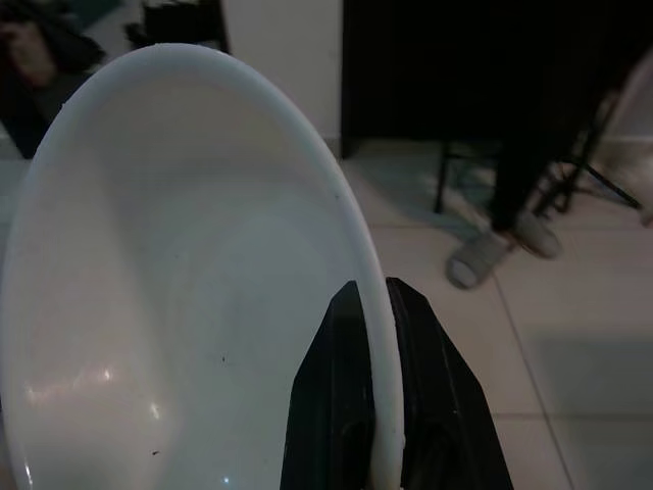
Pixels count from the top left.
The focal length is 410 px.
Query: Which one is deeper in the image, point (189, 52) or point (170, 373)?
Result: Point (170, 373) is deeper.
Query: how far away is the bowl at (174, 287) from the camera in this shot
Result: 13.5 centimetres from the camera.
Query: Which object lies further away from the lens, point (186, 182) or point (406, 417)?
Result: Point (186, 182) is farther.
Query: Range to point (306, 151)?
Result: It's about 7.1 centimetres away.
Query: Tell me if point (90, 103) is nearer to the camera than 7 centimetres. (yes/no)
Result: No
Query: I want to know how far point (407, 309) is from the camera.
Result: Estimated at 7.9 centimetres.
